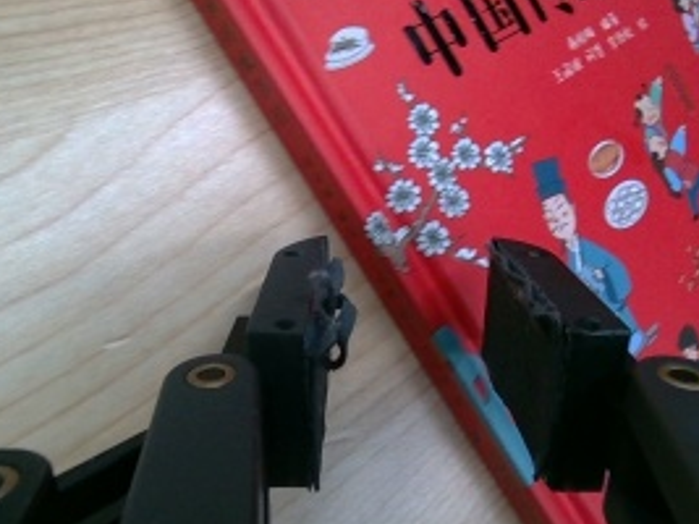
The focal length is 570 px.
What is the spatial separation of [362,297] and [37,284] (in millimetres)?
56

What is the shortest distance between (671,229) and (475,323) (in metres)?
0.072

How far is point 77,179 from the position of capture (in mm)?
98

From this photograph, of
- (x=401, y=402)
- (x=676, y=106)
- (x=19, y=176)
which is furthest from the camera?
(x=676, y=106)

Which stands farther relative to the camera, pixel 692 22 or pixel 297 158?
pixel 692 22

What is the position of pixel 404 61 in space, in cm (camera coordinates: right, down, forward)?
(1.0, -3.7, 10.6)

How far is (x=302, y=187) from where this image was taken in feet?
0.363

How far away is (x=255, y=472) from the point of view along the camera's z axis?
54mm

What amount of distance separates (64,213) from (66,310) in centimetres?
1.6

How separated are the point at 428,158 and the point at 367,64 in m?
0.020

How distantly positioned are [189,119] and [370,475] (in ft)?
0.252

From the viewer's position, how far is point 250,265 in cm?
10.8

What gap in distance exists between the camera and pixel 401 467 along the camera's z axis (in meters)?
0.114

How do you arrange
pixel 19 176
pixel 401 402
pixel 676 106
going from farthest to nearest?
pixel 676 106 → pixel 401 402 → pixel 19 176

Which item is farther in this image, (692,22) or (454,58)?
(692,22)

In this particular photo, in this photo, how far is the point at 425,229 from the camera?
10.2 centimetres

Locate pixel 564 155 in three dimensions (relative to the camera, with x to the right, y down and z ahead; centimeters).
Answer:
(4.7, -2.3, 12.5)

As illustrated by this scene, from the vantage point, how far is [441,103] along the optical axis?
0.357 feet

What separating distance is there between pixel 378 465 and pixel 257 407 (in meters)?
0.056

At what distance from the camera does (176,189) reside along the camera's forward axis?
105 millimetres

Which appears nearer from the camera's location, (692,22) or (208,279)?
(208,279)

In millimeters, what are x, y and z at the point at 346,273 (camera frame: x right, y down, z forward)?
(0, 2, 104)

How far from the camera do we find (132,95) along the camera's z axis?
10.4cm
